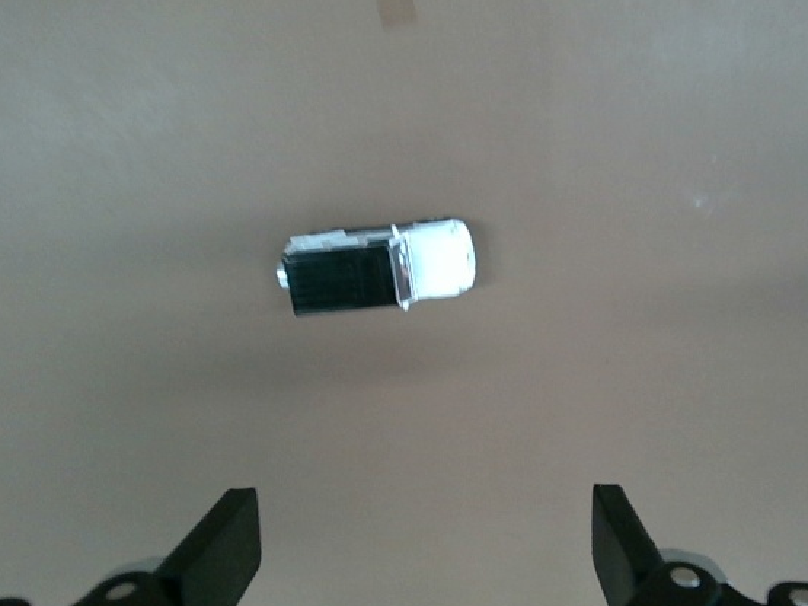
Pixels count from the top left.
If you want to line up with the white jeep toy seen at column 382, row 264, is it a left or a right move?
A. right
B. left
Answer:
B
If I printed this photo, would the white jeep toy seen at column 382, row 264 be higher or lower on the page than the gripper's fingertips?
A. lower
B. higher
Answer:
B
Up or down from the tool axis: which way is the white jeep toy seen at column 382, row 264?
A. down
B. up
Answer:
B
